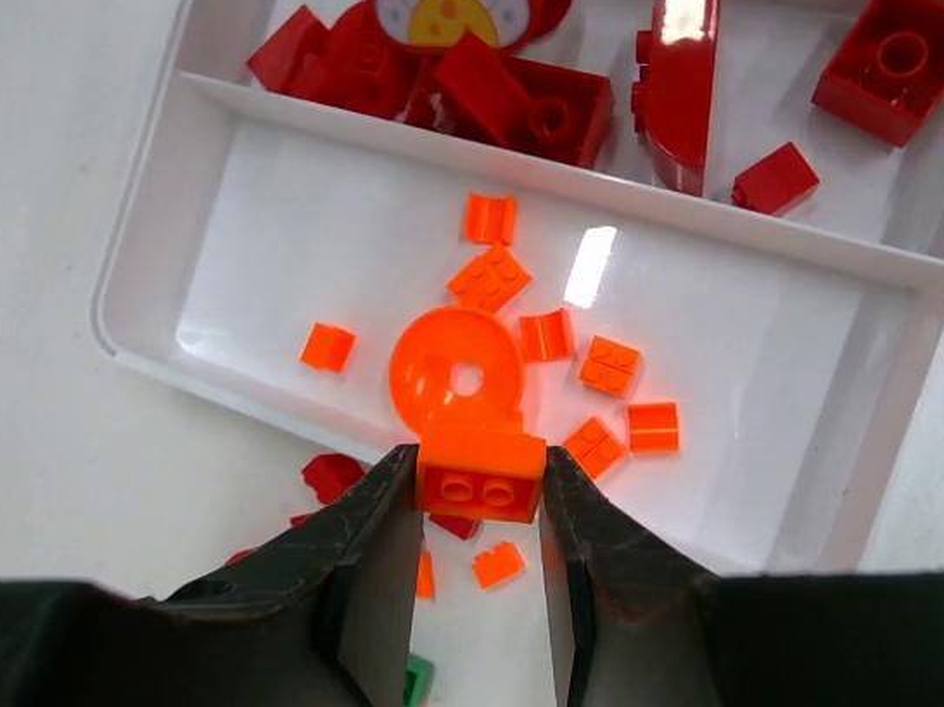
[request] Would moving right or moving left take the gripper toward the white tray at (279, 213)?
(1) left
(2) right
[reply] (1)
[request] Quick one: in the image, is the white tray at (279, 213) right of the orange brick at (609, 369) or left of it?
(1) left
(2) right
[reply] (1)
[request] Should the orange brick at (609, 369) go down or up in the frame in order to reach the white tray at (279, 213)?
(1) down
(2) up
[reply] (2)
